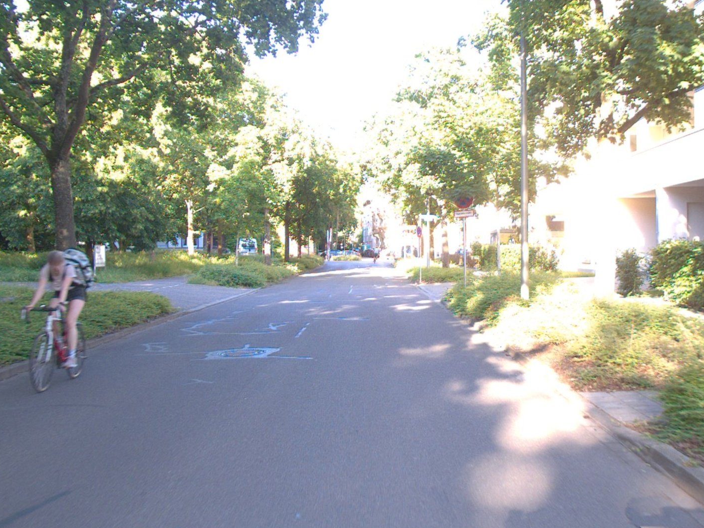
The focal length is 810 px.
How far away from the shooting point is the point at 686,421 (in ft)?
20.8

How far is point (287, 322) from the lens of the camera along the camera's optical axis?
17578 millimetres

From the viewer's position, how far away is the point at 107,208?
34.5 m

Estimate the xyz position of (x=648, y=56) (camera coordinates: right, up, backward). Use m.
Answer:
(4.16, 2.77, -11.07)

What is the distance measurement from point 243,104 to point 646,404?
44.1 metres

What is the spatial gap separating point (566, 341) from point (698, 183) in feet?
72.6

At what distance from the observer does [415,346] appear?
13160mm

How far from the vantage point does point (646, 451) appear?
6.23 meters

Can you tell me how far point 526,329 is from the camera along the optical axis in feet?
42.8

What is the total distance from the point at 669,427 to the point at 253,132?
4347cm

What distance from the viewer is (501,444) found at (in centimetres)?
661

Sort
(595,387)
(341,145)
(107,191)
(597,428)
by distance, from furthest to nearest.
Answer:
1. (341,145)
2. (107,191)
3. (595,387)
4. (597,428)

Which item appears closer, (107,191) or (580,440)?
(580,440)

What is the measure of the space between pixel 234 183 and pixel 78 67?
20633mm

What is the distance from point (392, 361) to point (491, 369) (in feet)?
4.92

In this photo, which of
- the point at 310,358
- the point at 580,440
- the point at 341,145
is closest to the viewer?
the point at 580,440

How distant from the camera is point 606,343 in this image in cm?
959

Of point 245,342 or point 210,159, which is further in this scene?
point 210,159

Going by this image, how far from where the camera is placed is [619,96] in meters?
13.8

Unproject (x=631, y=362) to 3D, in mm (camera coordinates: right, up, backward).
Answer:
(3296, -1105, -9350)

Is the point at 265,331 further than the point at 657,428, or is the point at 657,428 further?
the point at 265,331

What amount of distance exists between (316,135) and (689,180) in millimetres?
27471

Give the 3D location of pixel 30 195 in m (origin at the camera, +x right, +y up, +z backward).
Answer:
(-13.72, 2.79, -35.15)
